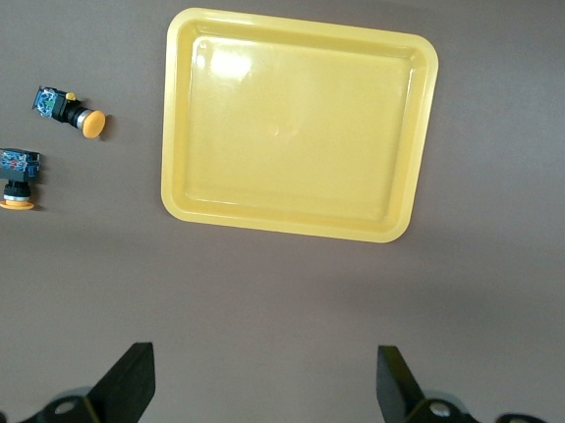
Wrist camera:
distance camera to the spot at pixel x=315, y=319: 57 centimetres
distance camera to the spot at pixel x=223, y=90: 50 centimetres
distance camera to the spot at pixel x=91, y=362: 60 centimetres
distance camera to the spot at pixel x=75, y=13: 49 centimetres
